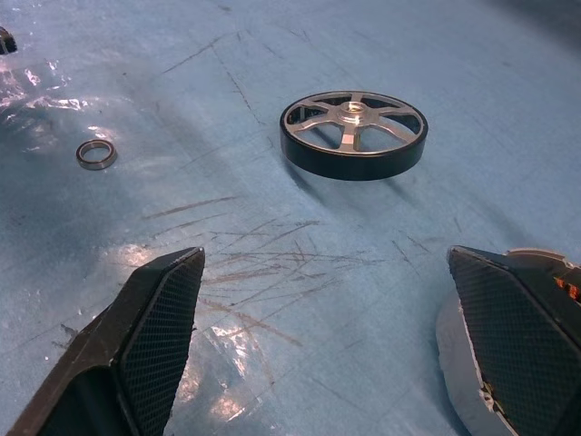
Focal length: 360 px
So how far away from us is point <238, 403> in this picture?
=> 143 millimetres
So how far away from us is point <377, 236> in this picture?
=> 198 millimetres
So how far away from us is point <234, 57> in this picture?
=> 272 millimetres
So how far away from us is point <272, 339> in this picture?
=> 162 millimetres
So how far away from us is point <234, 378> in this picture?
=> 150 millimetres
So how far away from us is point <357, 313> in this picture?
=> 171 millimetres
Give the depth of point <184, 192> relative to the camera.
=> 201 millimetres
